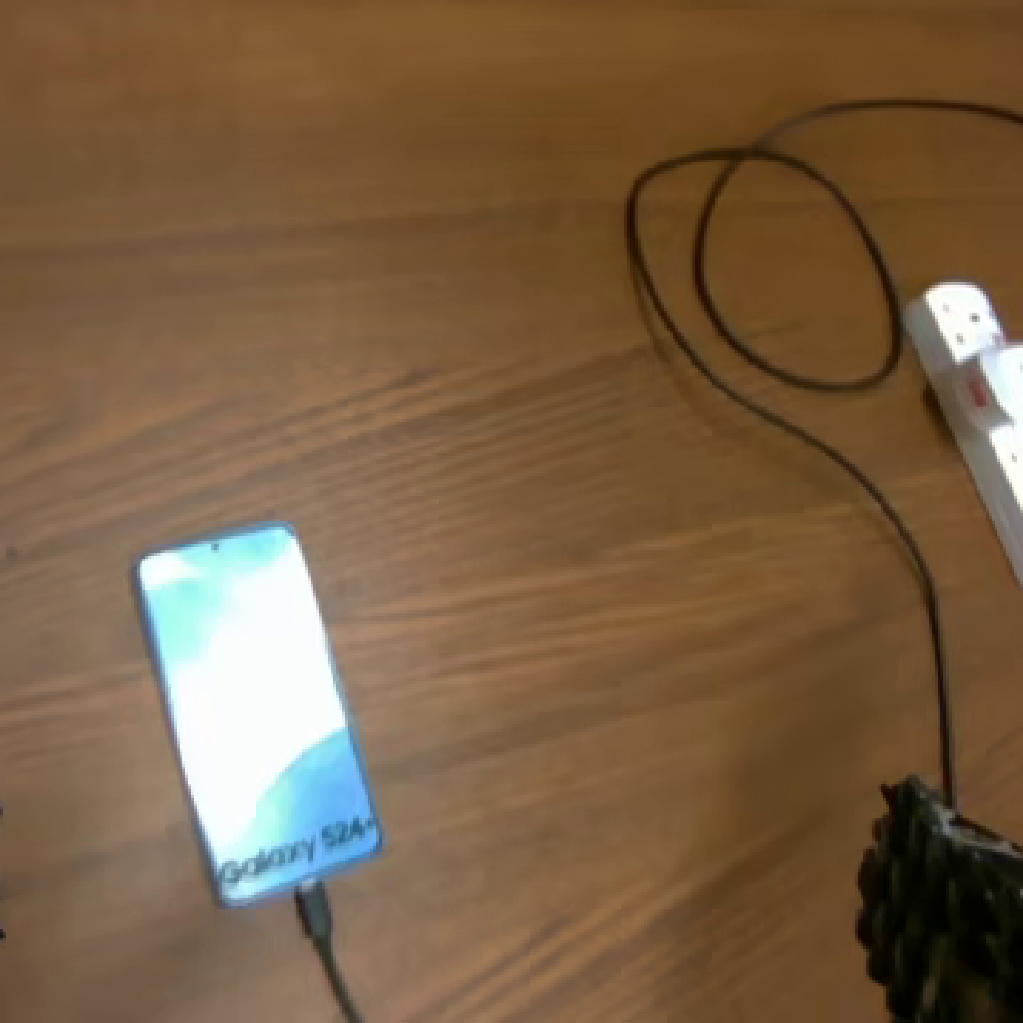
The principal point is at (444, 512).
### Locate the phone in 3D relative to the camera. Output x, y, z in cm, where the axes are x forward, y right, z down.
40.9, -7.9, 10.2

